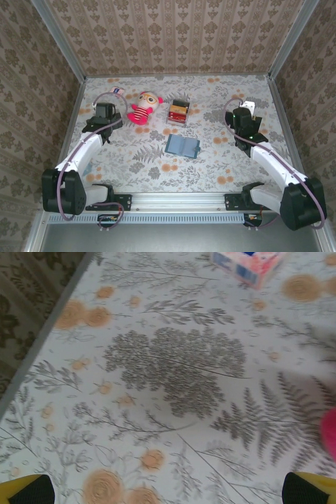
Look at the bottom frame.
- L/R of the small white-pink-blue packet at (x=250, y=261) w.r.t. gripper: Right
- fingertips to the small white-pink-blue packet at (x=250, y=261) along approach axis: 22.6 centimetres
